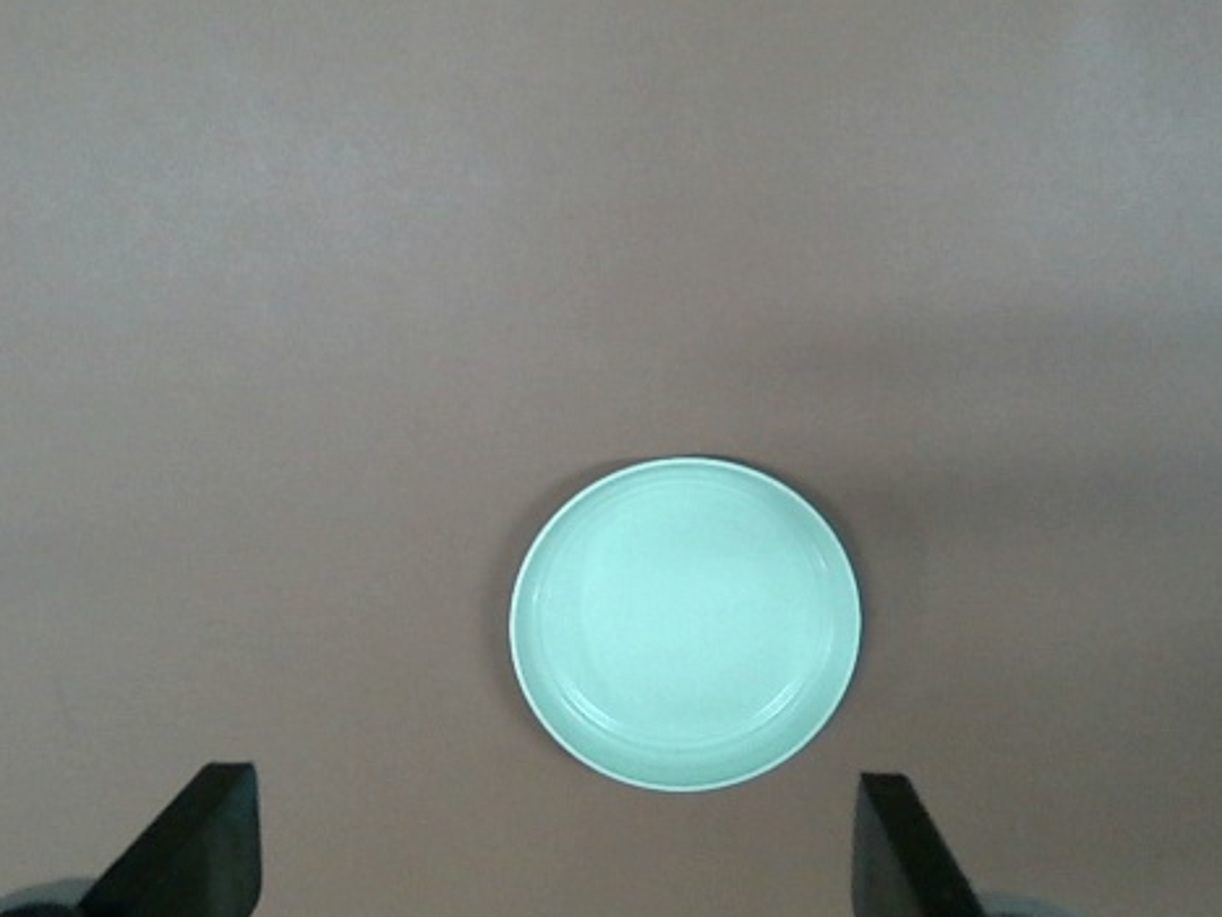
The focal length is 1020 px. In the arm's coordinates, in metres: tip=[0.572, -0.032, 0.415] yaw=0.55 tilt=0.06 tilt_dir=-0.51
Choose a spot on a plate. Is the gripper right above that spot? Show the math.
Plate: pixel (688, 596)
Going straight down, the gripper lands at: (585, 447)
Gap right in the picture: about 0.057 m
Gap up in the picture: about -0.090 m
Picture right, in the arm's axes = (cos(yaw), sin(yaw)) = (cos(0.55), sin(0.55)) = (0.853, 0.523)
Picture up, in the arm's axes = (-sin(yaw), cos(yaw)) = (-0.523, 0.853)
Move = gap right * picture right + gap up * picture up = 0.057 * (0.853, 0.523) + (-0.090) * (-0.523, 0.853) = (0.096, -0.047) m
Goal = tip + move = (0.572, -0.032) + (0.096, -0.047) = (0.668, -0.079) m
Length of the move = sqrt(0.096^2 + (-0.047)^2) = 0.107 m
Lined up (within 0.02 m)? 0.107 >= 0.02, so no
